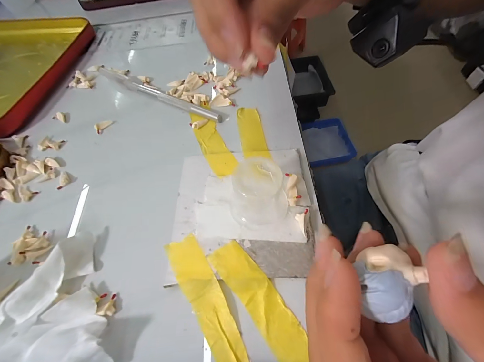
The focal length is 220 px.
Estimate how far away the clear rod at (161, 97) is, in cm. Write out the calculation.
Edges: (97, 69), (223, 119)
Real span ≈ 13.1 cm
Apparent span = sqrt((223 - 97)^2 + (119 - 69)^2) = 136 px
Distance = focal length * real span / apparent span = 220 * 13.1 / 136 = 21.2 cm
